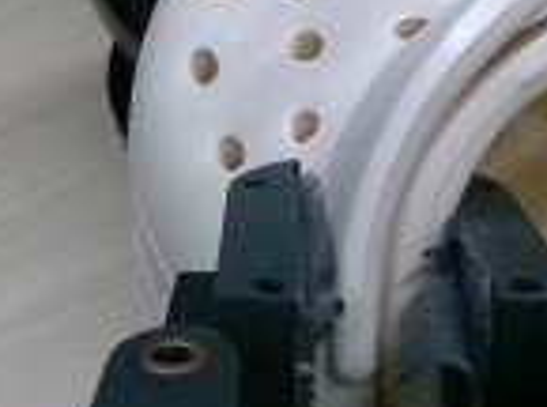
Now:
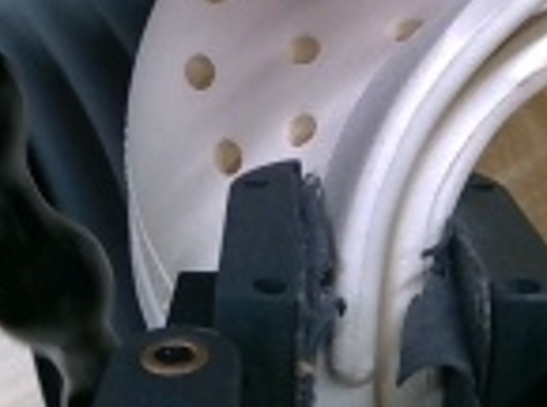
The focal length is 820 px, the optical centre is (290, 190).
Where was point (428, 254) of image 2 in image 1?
moved
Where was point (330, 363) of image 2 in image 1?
moved
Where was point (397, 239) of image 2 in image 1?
moved
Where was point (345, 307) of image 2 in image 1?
moved
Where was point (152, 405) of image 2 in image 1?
on the gripper
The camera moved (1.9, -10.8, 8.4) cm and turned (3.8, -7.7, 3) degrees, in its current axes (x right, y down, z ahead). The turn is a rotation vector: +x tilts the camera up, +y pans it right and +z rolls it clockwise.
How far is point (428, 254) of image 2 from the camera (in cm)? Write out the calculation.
Match in image 1: it moved, so can't triangulate
Estimated depth ≈ 8.7 cm
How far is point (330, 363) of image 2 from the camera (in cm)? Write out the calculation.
Match in image 1: it moved, so can't triangulate
Estimated depth ≈ 8.2 cm
